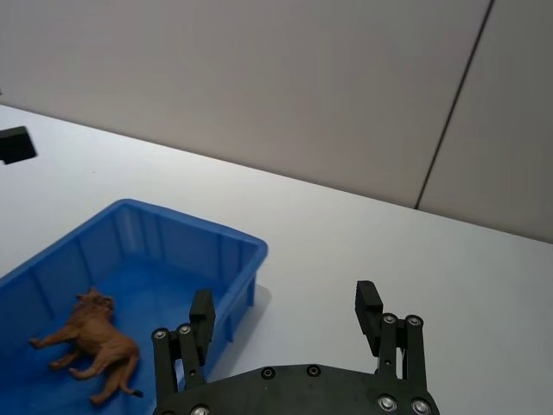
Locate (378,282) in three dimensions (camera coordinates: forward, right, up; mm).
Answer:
(398, 120, -87)

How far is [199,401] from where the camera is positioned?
3.80 inches

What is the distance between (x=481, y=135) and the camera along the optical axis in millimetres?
451

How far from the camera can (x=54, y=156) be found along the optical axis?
0.579m

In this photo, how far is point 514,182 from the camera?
46.7 cm

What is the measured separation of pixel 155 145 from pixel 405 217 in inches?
17.99

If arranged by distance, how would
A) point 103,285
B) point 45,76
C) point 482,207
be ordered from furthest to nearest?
point 45,76 > point 482,207 > point 103,285

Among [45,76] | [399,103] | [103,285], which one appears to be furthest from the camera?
[45,76]

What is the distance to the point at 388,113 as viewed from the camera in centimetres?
48.0

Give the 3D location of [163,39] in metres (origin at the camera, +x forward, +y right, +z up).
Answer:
(0.536, -0.177, 0.268)

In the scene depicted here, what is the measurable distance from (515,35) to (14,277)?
1.838ft

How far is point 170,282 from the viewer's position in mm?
368

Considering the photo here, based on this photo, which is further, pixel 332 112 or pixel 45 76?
pixel 45 76

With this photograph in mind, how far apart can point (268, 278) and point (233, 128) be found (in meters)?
0.296

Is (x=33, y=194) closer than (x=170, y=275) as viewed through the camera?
No

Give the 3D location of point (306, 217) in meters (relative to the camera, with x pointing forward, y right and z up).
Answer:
(0.493, 0.045, -0.014)

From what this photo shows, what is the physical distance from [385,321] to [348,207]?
1.262 feet

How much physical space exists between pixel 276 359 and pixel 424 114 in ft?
1.210

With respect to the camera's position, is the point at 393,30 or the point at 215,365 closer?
the point at 215,365

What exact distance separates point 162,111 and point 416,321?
0.581 metres

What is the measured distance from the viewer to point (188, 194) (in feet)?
1.704

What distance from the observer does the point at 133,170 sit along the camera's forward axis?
1.842 ft

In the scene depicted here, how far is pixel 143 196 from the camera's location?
1.658 ft
